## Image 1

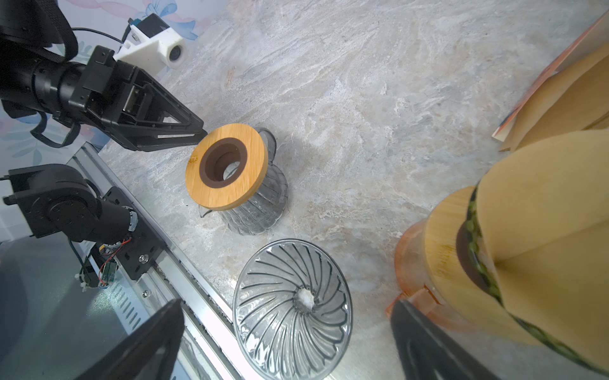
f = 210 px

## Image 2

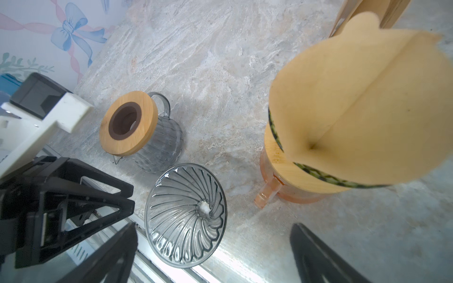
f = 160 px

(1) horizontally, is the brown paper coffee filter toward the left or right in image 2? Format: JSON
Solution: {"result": "right"}
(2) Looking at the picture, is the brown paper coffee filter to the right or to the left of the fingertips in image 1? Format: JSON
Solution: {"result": "right"}
